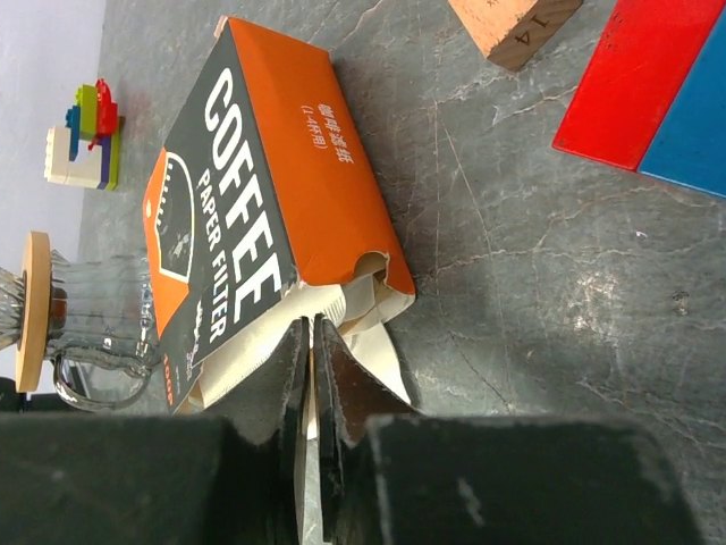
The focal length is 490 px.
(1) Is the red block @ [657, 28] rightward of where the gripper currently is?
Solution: Yep.
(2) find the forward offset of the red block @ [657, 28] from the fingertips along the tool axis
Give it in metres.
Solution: 0.010 metres.
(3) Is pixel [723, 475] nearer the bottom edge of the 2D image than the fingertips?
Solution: Yep.
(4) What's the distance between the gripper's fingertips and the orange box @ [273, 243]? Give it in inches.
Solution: 1.2 inches.
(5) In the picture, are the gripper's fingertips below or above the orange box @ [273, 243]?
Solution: Below.
